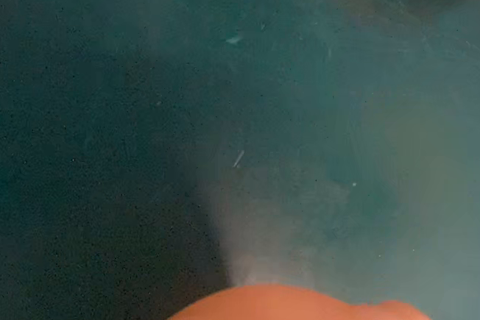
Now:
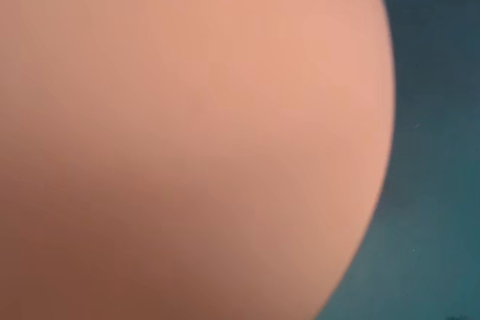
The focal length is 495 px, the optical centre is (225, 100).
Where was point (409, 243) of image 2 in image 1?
out of view
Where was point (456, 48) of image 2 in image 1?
out of view
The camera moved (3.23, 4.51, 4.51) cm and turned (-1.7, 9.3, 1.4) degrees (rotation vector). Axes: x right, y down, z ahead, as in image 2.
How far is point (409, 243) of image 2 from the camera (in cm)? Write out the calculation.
Same point in image 1: out of view, so can't triangulate
Depth by eye ≈ 26.7 cm
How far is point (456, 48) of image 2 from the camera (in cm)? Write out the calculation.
Same point in image 1: out of view, so can't triangulate
Depth by eye ≈ 27.2 cm
